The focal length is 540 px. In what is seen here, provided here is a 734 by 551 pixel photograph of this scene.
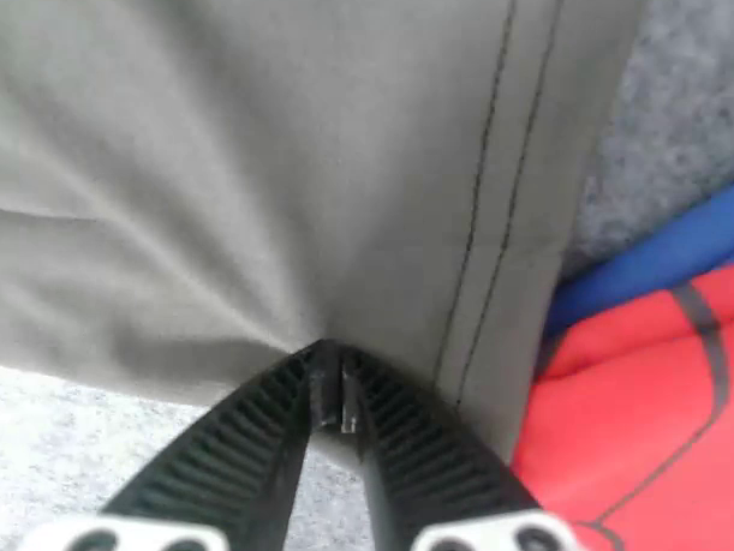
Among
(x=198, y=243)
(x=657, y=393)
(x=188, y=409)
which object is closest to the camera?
(x=657, y=393)

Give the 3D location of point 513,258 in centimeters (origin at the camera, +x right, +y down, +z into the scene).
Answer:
(3.1, -0.4, 11.6)

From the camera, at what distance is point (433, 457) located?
0.10 meters

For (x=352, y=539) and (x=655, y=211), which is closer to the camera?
(x=655, y=211)

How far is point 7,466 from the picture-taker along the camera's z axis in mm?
225

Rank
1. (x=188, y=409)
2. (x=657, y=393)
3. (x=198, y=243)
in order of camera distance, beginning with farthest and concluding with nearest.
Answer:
(x=188, y=409) → (x=198, y=243) → (x=657, y=393)

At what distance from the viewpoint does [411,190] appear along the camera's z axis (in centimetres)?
11.5

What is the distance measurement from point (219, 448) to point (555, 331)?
7.3 centimetres

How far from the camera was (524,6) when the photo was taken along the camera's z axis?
0.09 m

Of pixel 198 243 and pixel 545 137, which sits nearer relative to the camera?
pixel 545 137

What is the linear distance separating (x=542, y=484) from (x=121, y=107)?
0.383ft

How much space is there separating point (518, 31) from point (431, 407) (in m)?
0.07

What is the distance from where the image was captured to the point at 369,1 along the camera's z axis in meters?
0.10

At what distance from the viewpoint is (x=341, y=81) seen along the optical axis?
105 mm

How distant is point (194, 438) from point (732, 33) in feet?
0.39

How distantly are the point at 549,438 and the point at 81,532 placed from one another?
0.08 metres

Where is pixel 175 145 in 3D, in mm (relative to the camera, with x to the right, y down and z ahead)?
(-42, -28, 119)

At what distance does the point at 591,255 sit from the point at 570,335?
2.2 centimetres

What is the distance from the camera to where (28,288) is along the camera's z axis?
0.15 m

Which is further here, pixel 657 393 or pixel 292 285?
pixel 292 285

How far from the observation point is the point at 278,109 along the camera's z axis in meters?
0.11

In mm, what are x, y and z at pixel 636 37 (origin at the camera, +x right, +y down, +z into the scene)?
(48, -42, 97)

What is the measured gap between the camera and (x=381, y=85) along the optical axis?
0.10 meters
